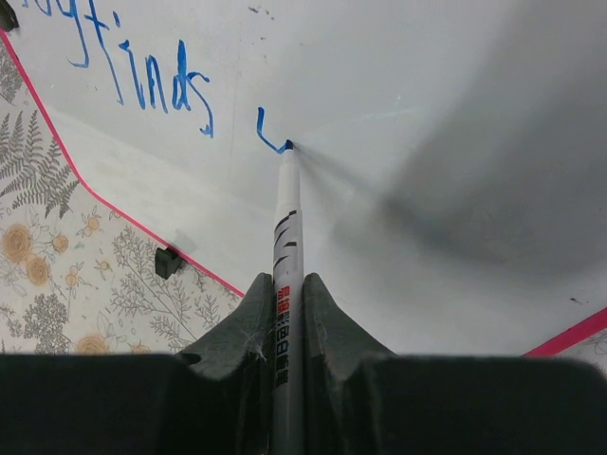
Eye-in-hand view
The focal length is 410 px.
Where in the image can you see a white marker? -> (287,246)
